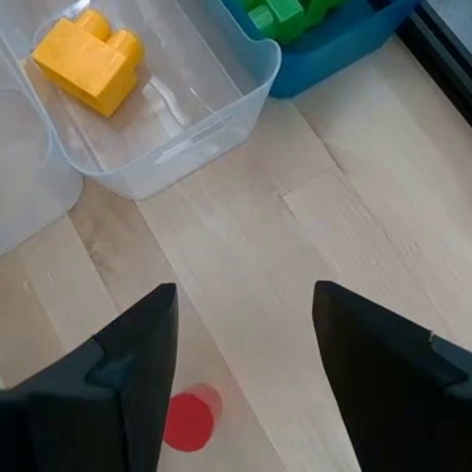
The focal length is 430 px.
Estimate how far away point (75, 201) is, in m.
0.32
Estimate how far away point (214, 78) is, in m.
0.33
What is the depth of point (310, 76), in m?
0.30
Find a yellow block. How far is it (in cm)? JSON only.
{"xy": [87, 58], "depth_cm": 29.9}
